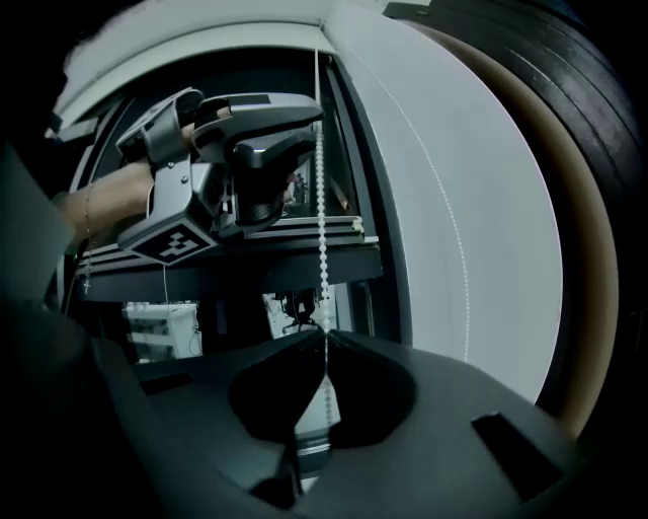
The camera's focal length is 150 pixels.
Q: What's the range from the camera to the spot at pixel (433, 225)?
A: 0.217 meters
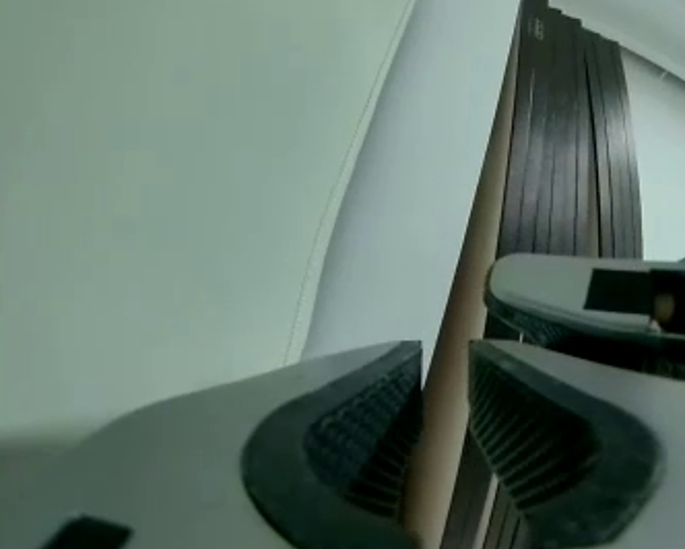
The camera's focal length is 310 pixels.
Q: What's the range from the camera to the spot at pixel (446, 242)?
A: 0.425 meters
